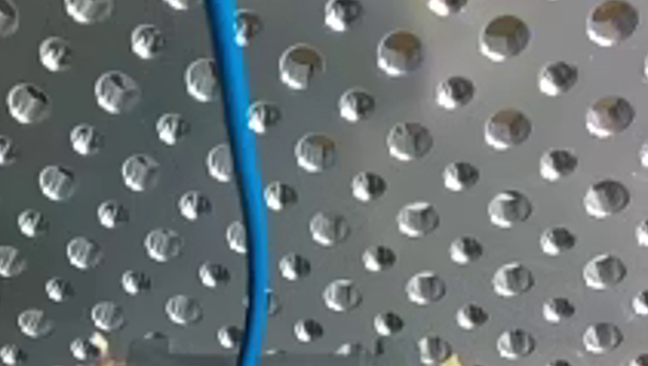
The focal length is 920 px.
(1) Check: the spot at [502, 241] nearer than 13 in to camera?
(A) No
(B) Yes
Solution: B
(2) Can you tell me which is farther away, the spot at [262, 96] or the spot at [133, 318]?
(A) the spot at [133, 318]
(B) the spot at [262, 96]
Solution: A
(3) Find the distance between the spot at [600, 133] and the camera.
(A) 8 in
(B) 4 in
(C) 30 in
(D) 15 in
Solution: A
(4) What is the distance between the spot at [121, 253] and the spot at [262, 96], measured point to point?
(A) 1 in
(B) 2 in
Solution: B
